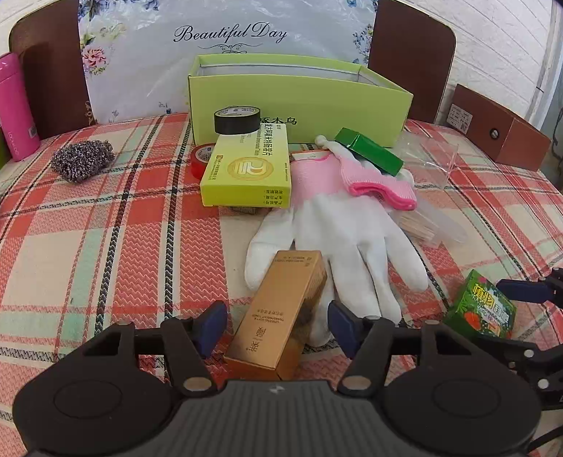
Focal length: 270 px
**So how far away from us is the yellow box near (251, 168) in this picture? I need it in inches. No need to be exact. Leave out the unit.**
8

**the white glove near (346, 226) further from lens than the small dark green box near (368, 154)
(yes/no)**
No

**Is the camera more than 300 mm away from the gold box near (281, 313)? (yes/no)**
No

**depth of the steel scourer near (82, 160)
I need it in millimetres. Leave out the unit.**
218

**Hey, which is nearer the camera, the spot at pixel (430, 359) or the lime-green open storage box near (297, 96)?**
spot at pixel (430, 359)

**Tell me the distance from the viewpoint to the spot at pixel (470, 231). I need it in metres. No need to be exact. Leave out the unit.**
0.25

